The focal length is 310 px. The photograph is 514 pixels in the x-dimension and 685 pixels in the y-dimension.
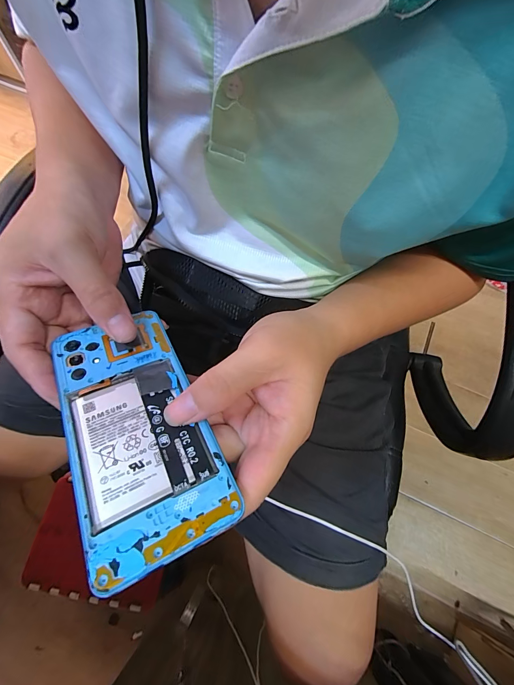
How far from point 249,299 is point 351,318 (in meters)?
0.105

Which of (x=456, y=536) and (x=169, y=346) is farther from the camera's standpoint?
(x=456, y=536)

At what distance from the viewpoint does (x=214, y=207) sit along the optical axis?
25.9 centimetres

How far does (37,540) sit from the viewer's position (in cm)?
63.8

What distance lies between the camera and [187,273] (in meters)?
0.301

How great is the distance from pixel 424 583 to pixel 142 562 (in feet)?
3.080

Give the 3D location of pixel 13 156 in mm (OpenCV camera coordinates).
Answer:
(-1131, -864, 1445)

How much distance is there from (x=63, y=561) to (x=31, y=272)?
680mm

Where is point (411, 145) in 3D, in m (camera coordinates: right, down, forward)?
(0.083, -0.106, 0.167)

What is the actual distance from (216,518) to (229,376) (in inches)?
2.73

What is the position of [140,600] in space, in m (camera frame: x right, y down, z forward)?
(-0.226, 0.501, 0.604)

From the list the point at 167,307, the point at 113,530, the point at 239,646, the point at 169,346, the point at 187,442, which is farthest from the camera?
the point at 239,646

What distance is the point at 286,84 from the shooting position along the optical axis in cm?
16.7

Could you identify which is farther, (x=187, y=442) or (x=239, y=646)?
(x=239, y=646)

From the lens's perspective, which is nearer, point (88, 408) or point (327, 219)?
point (88, 408)

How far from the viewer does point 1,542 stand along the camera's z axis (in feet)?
2.690

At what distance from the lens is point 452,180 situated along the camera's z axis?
0.174m

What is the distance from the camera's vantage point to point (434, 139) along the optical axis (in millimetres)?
163

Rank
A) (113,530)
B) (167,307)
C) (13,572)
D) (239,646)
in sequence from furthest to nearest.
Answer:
(13,572)
(239,646)
(167,307)
(113,530)

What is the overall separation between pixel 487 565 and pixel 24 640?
1.143 metres

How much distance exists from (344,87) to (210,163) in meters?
0.108

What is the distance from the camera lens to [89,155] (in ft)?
0.853

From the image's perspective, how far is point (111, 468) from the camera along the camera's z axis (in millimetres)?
162
